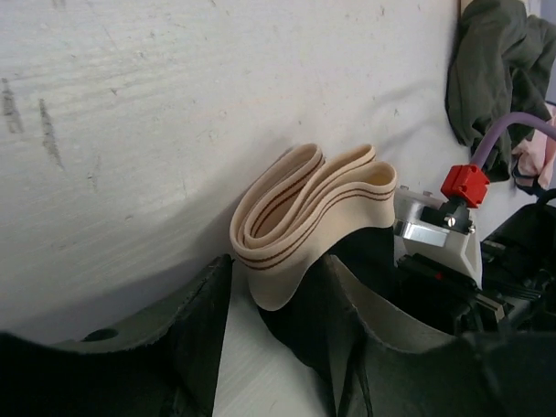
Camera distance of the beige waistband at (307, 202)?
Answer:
14.4 cm.
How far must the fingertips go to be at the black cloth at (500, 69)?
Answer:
29.5 cm.
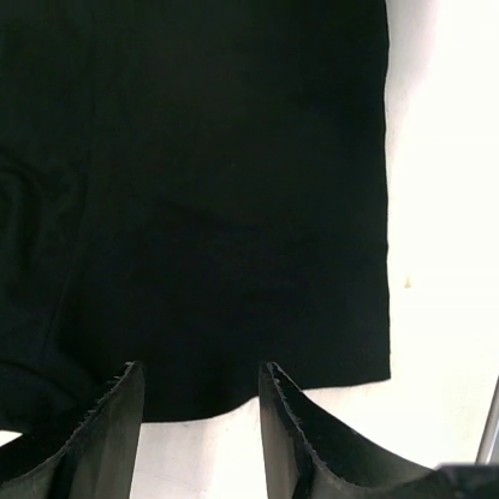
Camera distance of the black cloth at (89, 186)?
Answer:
18.5 cm.
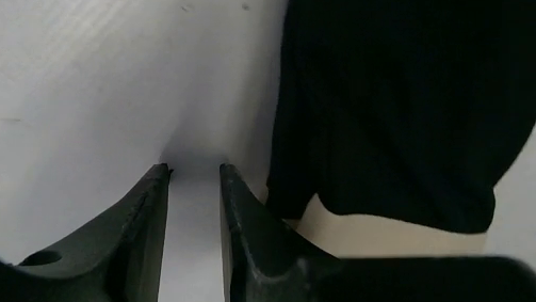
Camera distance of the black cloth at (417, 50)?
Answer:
12.9 cm.
